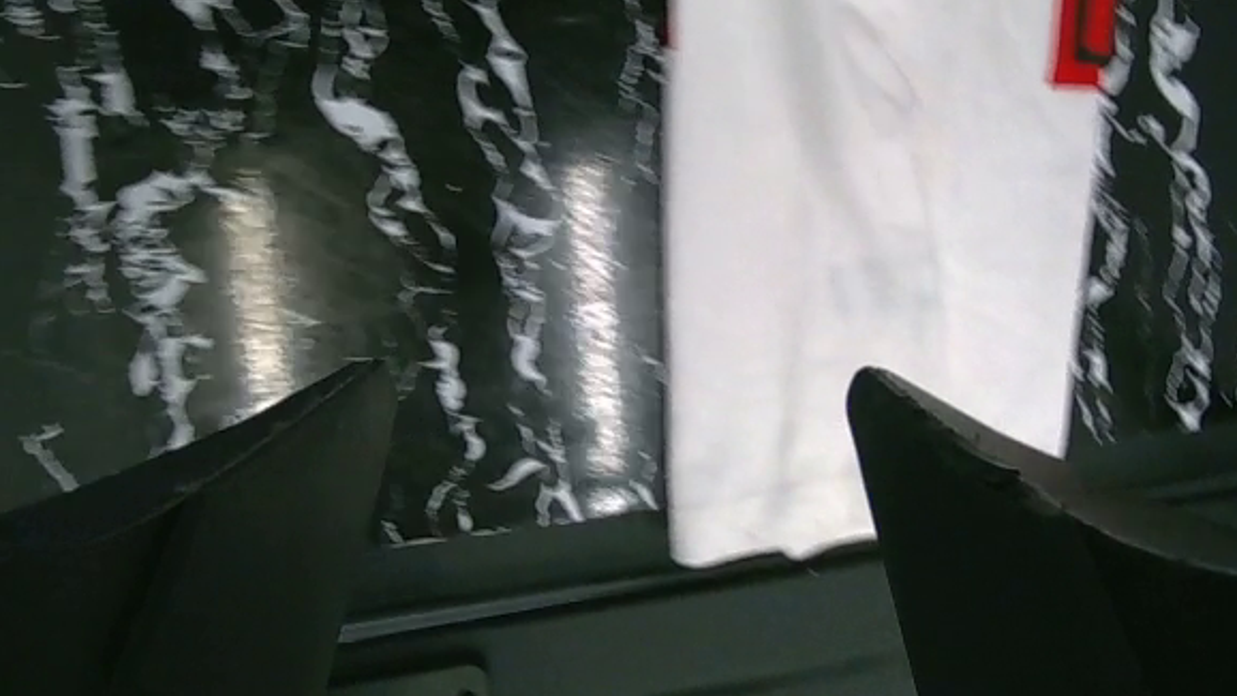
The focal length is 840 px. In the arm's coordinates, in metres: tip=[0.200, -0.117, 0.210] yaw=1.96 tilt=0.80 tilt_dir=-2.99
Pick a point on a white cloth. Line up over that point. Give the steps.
White cloth: at (878, 157)
Spot straight below the gripper: (512, 278)
Gap right in the picture ≈ 0.161 m
Gap up in the picture ≈ 0.053 m
Picture right, in the arm's axes = (cos(yaw), sin(yaw)) = (cos(1.96), sin(1.96)) = (-0.379, 0.925)
Picture up, in the arm's axes = (-sin(yaw), cos(yaw)) = (-0.925, -0.379)
Move = gap right × picture right + gap up × picture up = 0.161 × (-0.379, 0.925) + 0.053 × (-0.925, -0.379) = (-0.110, 0.129) m
Target = tip + move = (0.200, -0.117) + (-0.110, 0.129) = (0.090, 0.012) m
Length of the move = √((-0.110)² + 0.129²) = 0.170 m
Lined up to begin with (within 0.02 m)? 0.170 ≥ 0.02, so no
